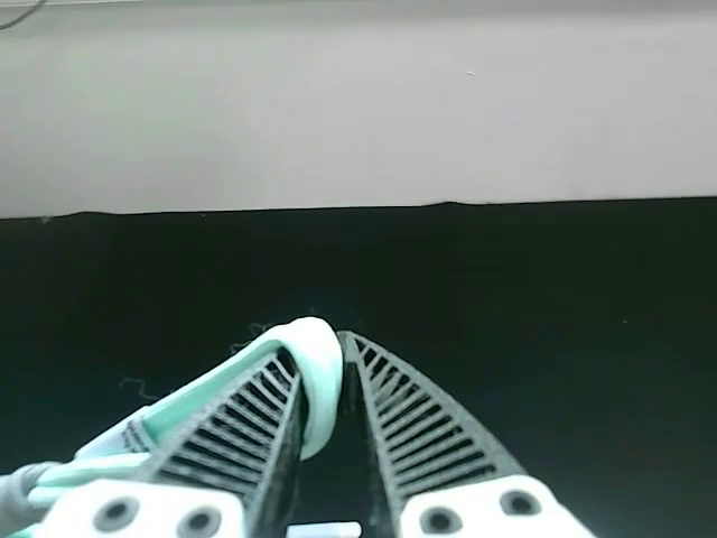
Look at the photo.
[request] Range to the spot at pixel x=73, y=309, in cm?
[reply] 53 cm
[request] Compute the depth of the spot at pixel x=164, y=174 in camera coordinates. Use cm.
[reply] 52 cm
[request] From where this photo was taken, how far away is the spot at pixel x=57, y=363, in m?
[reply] 0.49 m
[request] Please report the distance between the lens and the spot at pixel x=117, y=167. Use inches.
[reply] 20 in
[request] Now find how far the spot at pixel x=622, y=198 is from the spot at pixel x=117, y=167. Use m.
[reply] 0.54 m
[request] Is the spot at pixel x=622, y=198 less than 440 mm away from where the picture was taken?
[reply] No
